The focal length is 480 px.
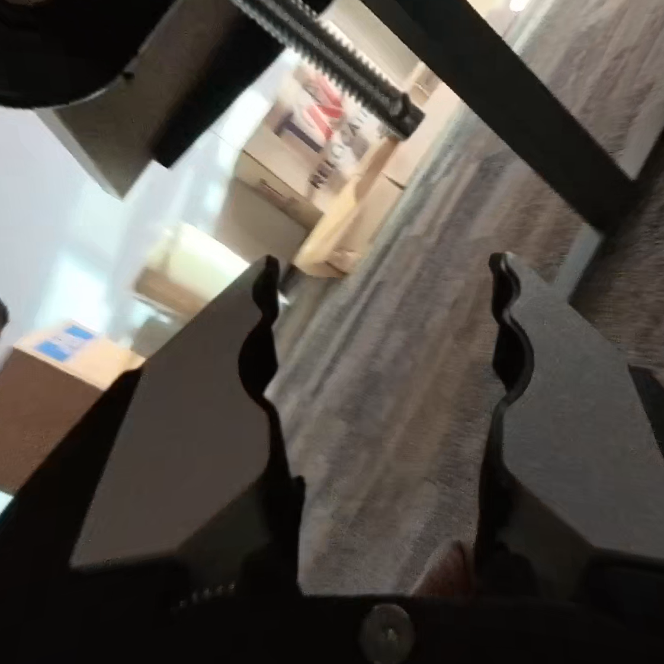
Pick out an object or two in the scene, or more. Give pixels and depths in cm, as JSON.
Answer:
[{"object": "black table leg", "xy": [497, 84], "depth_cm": 70.9}]

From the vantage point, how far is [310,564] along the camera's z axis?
1147mm

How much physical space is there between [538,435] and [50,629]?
0.070 m

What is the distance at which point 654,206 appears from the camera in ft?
2.493

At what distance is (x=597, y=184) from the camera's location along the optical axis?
30.85 inches

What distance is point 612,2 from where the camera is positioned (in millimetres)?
1372

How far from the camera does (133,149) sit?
547mm

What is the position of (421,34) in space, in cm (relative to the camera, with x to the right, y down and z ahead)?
(14.2, -45.0, 68.1)

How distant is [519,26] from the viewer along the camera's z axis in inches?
84.98

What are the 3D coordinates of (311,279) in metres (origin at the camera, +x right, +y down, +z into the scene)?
(-0.085, -0.345, 2.983)

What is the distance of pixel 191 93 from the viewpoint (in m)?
0.603

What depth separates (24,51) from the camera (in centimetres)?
12.8
